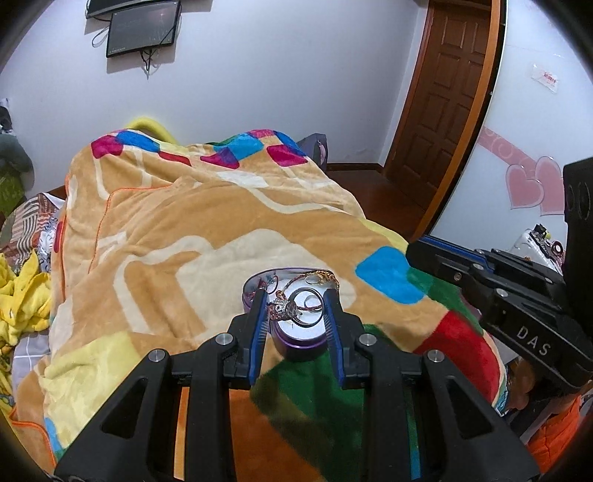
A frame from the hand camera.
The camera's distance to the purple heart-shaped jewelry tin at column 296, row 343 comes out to 17.7 cm.
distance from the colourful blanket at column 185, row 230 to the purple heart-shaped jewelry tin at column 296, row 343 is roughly 20.8 cm
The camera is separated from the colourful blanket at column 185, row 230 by 28.2 cm.
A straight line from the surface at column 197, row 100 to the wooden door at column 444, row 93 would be 180.8 cm long.
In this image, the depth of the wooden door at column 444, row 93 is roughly 125.4 cm.
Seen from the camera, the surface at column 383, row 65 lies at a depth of 137.3 cm.
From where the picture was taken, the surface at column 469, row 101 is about 109.5 cm away.
